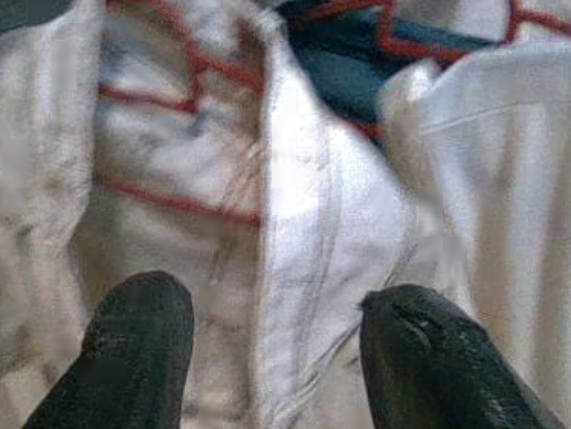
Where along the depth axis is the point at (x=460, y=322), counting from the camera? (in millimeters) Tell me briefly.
Around 82 mm.
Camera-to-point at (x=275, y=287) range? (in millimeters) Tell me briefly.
About 282 mm.
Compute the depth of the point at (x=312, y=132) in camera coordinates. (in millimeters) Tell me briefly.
It's 294 mm away.
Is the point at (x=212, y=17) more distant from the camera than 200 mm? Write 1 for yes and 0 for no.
1
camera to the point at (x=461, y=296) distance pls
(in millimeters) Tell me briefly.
That's 324 mm.
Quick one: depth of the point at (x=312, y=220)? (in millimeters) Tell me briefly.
Close to 286 mm.
